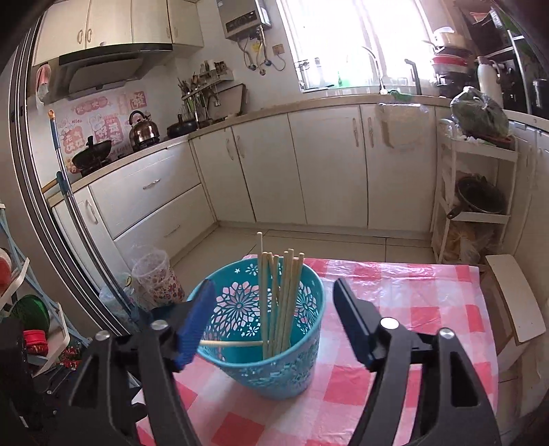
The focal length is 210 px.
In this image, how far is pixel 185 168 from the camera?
131.2cm

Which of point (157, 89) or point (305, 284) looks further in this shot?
point (157, 89)

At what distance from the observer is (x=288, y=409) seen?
0.643 ft

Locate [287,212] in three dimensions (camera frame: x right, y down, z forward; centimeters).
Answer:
(7.6, -11.0, 130.8)

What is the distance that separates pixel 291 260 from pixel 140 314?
2.583ft

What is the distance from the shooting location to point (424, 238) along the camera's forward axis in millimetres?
969

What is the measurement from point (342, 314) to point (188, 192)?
4.763 ft

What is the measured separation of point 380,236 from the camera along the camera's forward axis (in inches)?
43.59

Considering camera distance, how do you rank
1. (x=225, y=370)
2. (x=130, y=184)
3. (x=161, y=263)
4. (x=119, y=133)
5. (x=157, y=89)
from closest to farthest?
(x=225, y=370)
(x=161, y=263)
(x=130, y=184)
(x=119, y=133)
(x=157, y=89)

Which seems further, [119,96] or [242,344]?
[119,96]

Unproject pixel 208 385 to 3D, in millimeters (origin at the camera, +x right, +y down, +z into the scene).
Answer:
(-98, 229, 237)

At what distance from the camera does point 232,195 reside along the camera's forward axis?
141.7 cm

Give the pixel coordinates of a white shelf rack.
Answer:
(477, 206)

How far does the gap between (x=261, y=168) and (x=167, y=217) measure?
0.67 meters

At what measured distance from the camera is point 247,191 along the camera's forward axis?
134.7 centimetres

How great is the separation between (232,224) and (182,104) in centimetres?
127.9

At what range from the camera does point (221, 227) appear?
1653mm

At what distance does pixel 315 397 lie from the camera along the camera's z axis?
0.673 ft
